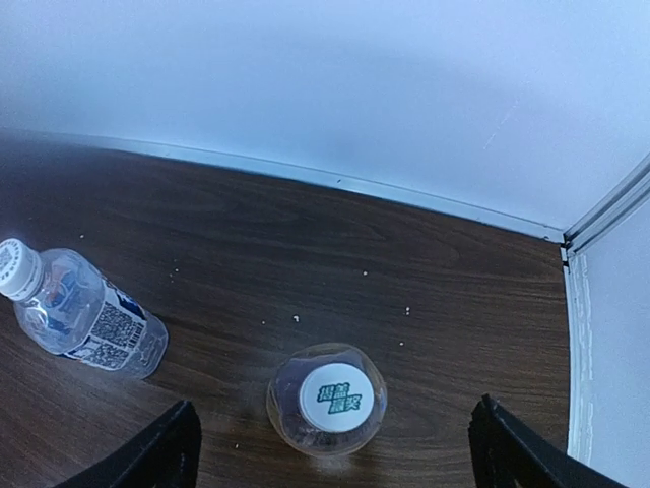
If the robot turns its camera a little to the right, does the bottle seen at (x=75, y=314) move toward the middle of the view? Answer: no
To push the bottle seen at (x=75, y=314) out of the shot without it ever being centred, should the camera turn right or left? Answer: right
